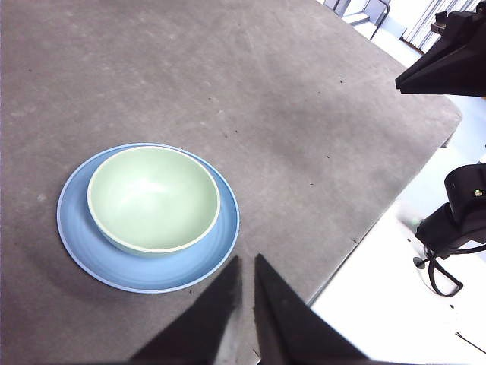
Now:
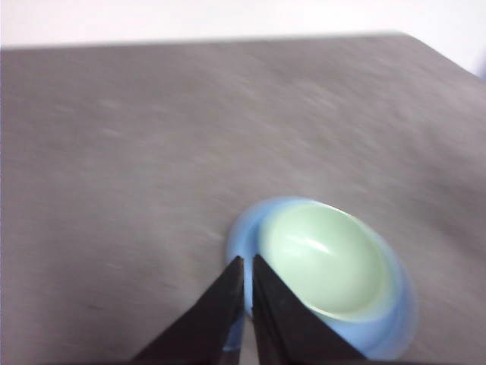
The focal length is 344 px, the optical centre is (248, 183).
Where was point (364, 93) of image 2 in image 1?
[208, 22]
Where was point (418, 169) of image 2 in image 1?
[258, 98]
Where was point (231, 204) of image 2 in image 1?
[61, 159]
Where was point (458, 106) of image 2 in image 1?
[298, 31]
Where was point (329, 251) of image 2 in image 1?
[170, 190]
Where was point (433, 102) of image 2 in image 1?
[276, 27]
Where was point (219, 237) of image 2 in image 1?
[50, 199]
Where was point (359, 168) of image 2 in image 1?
[202, 103]
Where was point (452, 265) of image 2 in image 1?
[284, 182]
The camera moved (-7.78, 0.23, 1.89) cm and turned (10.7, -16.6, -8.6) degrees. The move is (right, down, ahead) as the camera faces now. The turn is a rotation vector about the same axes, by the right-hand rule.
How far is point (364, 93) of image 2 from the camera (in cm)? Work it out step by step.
Match in image 1: (208, 22)
Lens distortion: small
With the camera's turn undone = (208, 22) rotated by (-10.7, 16.6, 8.6) degrees = (327, 96)
Disparity in x = 327 - 364 = -37 px
Pixels from centre = 327 - 248 = 79 px
Depth = (focal length · move right - pixels from centre · move ahead) / disparity = (344 · (-7.78) - 79 · 1.89) / (-37) = (-2676.32 - 149.31) / (-37) = -2825.63 / (-37) = 76.4 cm
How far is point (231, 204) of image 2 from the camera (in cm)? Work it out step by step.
Match in image 1: (61, 159)
Lens distortion: small
With the camera's turn undone = (61, 159) rotated by (-10.7, 16.6, 8.6) degrees = (176, 205)
Disparity in x = 176 - 231 = -55 px
Pixels from centre = 176 - 248 = -72 px
Depth = (focal length · move right - pixels from centre · move ahead) / disparity = (344 · (-7.78) - (-72) · 1.89) / (-55) = (-2676.32 - (-136.08)) / (-55) = -2540.24 / (-55) = 46.2 cm
